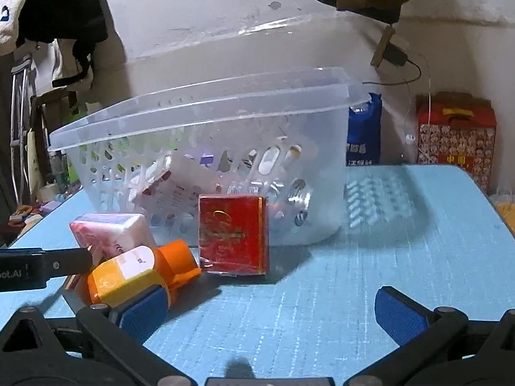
Q1. Direction check: does moving the red box seen at x=232, y=233 to the bottle mean going left or right in the image? Return JSON.
A1. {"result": "left"}

Q2. Is the red box seen at x=232, y=233 narrow enough to fit between fingers with a 2 cm opening? Return JSON.
A2. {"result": false}

Q3. Within the camera frame, is the bottle situated up or down from the basket seen at x=205, y=106? Return JSON.
A3. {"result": "down"}

